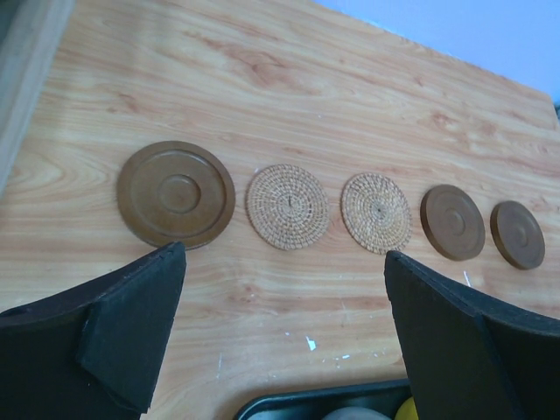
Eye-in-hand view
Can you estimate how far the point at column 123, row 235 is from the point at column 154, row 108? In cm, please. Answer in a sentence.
The vector from the point at column 154, row 108 to the point at column 123, row 235 has a length of 14 cm.
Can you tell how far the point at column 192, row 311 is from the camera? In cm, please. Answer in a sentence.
The distance from the camera to the point at column 192, row 311 is 31 cm.
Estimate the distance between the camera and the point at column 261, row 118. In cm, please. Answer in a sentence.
The distance from the camera to the point at column 261, row 118 is 40 cm.
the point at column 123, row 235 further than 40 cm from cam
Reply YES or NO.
NO
